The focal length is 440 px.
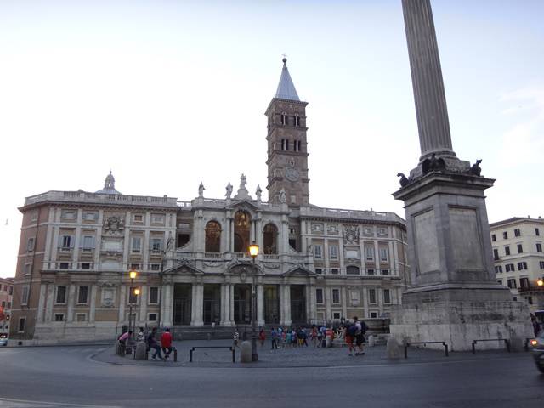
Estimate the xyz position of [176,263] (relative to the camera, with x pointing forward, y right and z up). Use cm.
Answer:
(5375, -1181, -740)

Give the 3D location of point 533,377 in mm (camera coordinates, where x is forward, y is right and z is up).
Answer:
(10000, 6006, -3995)

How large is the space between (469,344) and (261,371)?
7.64 m

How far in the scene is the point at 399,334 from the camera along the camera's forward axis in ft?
60.3

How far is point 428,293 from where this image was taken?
663 inches

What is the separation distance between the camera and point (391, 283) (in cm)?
6362

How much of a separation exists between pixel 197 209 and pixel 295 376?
4647 centimetres

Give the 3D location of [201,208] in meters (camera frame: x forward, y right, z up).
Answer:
(57.50, -9.38, -0.62)

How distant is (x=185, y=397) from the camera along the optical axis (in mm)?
9117

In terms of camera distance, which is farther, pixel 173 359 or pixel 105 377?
pixel 173 359

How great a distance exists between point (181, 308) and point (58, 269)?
15429 millimetres

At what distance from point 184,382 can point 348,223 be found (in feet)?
180

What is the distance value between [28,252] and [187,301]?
813 inches

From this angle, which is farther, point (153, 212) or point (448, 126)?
point (153, 212)

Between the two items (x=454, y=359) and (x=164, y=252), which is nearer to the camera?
(x=454, y=359)

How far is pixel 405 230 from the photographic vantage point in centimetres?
7119

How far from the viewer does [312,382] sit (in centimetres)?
1092

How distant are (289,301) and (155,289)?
1706 cm

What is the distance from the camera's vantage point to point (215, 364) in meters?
17.1

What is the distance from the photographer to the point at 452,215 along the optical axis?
17.2m

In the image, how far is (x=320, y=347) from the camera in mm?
27844

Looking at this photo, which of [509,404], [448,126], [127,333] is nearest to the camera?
[509,404]

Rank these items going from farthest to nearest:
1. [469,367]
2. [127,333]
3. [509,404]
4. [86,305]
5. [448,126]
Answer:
[86,305]
[127,333]
[448,126]
[469,367]
[509,404]
